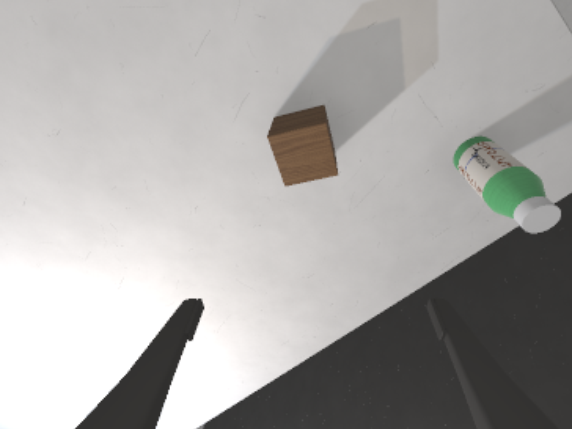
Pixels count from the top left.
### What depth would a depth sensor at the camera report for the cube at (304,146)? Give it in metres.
0.276 m

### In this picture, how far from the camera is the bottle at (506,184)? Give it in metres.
0.241 m

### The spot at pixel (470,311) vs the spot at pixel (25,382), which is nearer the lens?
the spot at pixel (470,311)

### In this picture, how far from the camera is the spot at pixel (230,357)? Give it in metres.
0.645 m

